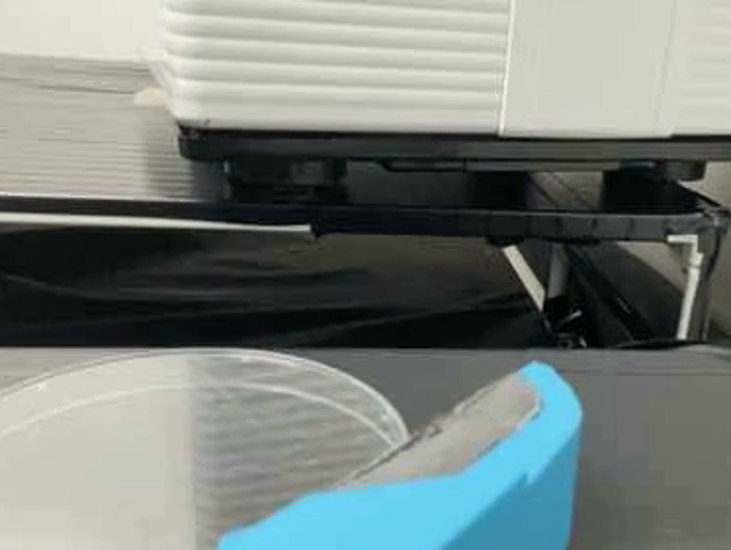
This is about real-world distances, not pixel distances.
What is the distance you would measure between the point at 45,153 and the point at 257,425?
0.34 metres

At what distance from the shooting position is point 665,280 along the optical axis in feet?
1.65

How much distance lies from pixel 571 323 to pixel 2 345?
1.392ft

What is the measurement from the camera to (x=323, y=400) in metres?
0.20

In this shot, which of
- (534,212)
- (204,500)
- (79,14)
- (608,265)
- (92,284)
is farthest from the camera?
(79,14)

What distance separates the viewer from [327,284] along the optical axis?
30.99 inches

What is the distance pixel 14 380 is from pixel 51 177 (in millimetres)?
238

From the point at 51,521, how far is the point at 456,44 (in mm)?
240

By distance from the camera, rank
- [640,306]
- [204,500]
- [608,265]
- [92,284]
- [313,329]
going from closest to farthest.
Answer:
[204,500]
[640,306]
[608,265]
[313,329]
[92,284]

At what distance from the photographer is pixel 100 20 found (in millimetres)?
1008

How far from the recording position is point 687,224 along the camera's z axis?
40.2 centimetres

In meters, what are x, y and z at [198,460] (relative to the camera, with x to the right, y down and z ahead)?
(-0.033, 0.037, 0.179)

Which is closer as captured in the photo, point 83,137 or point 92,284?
point 83,137

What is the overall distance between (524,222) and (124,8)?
736mm

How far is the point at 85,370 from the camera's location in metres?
0.21

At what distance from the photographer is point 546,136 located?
0.36 meters

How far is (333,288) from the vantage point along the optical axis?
77.7cm

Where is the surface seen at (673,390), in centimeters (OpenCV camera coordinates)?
(7.6, 2.8, 21.0)

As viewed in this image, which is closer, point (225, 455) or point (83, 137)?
point (225, 455)

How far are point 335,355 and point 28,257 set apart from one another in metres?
0.64

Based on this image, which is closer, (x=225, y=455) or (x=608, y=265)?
(x=225, y=455)

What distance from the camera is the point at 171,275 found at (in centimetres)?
80.1

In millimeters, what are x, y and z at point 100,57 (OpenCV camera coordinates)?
(-287, -237, 1014)
